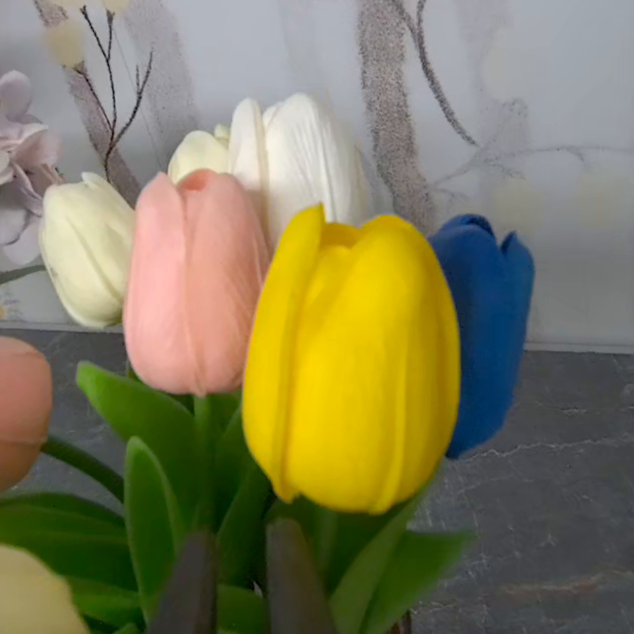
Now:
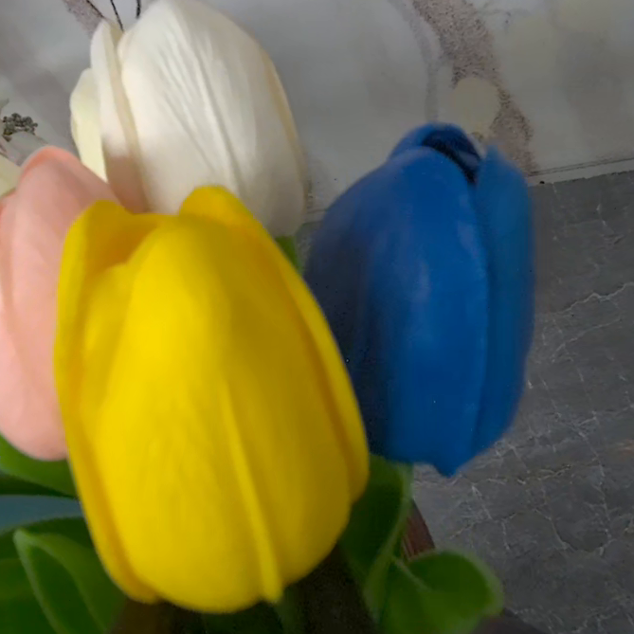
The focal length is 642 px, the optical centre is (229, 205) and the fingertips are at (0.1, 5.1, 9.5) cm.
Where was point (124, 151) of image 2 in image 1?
[255, 186]
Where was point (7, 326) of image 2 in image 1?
[181, 277]
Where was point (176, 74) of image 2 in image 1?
[305, 144]
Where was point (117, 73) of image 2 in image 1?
[262, 133]
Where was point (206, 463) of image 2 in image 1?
[380, 386]
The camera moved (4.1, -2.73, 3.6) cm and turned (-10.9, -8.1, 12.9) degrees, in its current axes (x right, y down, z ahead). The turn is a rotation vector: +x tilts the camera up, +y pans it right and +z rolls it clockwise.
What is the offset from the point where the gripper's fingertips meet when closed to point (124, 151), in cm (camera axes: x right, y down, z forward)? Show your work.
In image 1: (255, 186)
Lens distortion: small
Corrected for the turn = (255, 186) rotated by (10.9, 8.1, -12.9) degrees = (329, 45)
Disparity in x = 329 - 124 = 205 px
Pixels from centre = 329 - 229 = 100 px
Depth = (focal length * move right - pixels from centre * move ahead) / disparity = (642 * 4.1 - 100 * 3.6) / 205 = (2632.2 - 360) / 205 = 2272.2 / 205 = 11.1 cm
Right of the camera = (x - centre x) * depth / focal length = (124 - 229) * 11.1 / 642 = -1.8 cm
Down from the camera = (y - centre y) * depth / focal length = (151 - 205) * 11.1 / 642 = -0.9 cm
Offset = (right, down, depth) - fingertips = (-1.8, -0.9, 11.1) - (0.1, 5.1, 9.5) = (-1.9, -6.0, 1.6) cm
Would the fingertips close on that exact spot? no
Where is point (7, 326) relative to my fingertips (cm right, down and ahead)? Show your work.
In image 1: (181, 277)
Lens distortion: small
Corrected for the turn = (181, 277) rotated by (10.9, 8.1, -12.9) degrees = (275, 154)
Disparity in x = 275 - 7 = 268 px
Pixels from centre = 275 - 229 = 46 px
Depth = (focal length * move right - pixels from centre * move ahead) / disparity = (642 * 4.1 - 46 * 3.6) / 268 = (2632.2 - 165.6) / 268 = 2466.6 / 268 = 9.2 cm
Right of the camera = (x - centre x) * depth / focal length = (7 - 229) * 9.2 / 642 = -3.2 cm
Down from the camera = (y - centre y) * depth / focal length = (326 - 205) * 9.2 / 642 = 1.7 cm
Offset = (right, down, depth) - fingertips = (-3.2, 1.7, 9.2) - (0.1, 5.1, 9.5) = (-3.3, -3.4, -0.3) cm
Would the fingertips close on that exact spot? no
